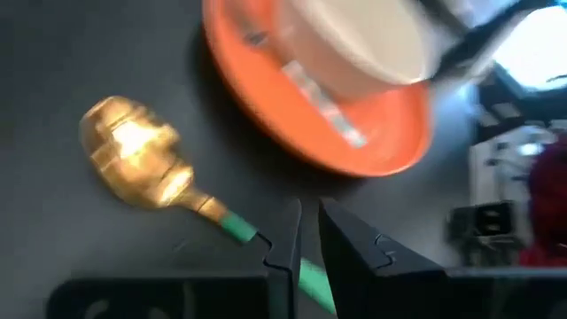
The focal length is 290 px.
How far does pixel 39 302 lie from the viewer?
0.410 ft

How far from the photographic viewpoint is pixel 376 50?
31.2 cm

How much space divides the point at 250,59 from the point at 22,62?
14.6cm

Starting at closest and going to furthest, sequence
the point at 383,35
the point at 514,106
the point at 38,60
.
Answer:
the point at 38,60, the point at 383,35, the point at 514,106

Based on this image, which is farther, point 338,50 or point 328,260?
point 338,50

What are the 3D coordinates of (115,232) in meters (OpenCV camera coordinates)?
(-0.089, 0.037, 0.149)

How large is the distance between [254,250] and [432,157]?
33.1 cm

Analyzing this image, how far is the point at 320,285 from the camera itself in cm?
19.4

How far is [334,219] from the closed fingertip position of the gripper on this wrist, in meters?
0.026

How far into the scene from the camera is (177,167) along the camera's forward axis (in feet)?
0.564

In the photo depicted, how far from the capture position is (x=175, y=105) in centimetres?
19.5

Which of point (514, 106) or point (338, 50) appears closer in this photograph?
point (338, 50)

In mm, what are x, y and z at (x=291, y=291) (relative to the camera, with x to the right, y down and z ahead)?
(1, 28, 62)

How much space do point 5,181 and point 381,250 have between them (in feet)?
0.556

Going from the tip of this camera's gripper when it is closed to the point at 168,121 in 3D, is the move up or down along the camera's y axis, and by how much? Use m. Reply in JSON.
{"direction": "up", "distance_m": 0.046}

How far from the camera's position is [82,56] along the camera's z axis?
17.5cm

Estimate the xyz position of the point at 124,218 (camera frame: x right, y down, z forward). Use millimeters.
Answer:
(-87, 30, 154)

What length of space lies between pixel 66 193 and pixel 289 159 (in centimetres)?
14.3

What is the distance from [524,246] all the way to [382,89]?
22.1 cm

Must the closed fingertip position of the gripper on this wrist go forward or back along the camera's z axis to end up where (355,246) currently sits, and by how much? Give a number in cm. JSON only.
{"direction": "back", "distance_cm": 4.2}

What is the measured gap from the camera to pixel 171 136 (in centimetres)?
16.9

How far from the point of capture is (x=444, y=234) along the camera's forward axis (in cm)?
29.5

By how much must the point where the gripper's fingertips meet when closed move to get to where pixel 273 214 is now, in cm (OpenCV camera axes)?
(-1.9, 1.8, 9.2)

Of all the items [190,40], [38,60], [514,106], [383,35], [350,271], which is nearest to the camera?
[350,271]

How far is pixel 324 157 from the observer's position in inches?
8.00

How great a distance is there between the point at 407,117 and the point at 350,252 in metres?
0.256

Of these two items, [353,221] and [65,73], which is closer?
[353,221]
